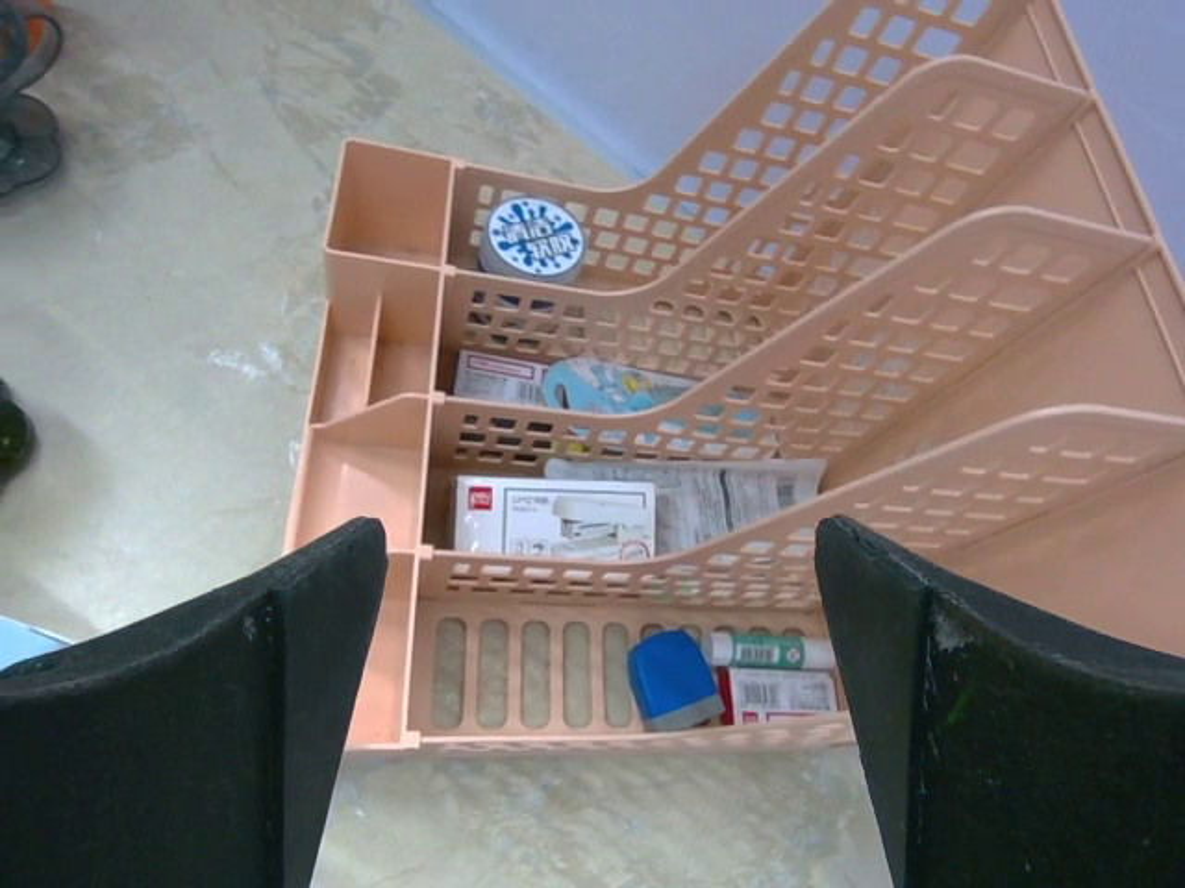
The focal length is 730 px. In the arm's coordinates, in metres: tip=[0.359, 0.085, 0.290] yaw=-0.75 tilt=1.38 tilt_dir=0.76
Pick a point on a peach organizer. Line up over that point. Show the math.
Peach organizer: pixel (902, 272)
Where the gripper would land: (454, 711)
Error right in the picture ≈ 0.134 m
Error up in the picture ≈ 0.136 m
Picture right, in the arm's axes = (cos(yaw), sin(yaw)) = (cos(-0.75), sin(-0.75)) = (0.732, -0.682)
Picture up, in the arm's axes = (-sin(yaw), cos(yaw)) = (0.682, 0.732)
Move = error right * picture right + error up * picture up = 0.134 * (0.732, -0.682) + 0.136 * (0.682, 0.732) = (0.191, 0.008) m
Target = tip + move = (0.359, 0.085) + (0.191, 0.008) = (0.550, 0.093) m
Length of the move = sqrt(0.191^2 + 0.008^2) = 0.191 m
Lined up before moving (within 0.02 m)? 0.191 >= 0.02, so no
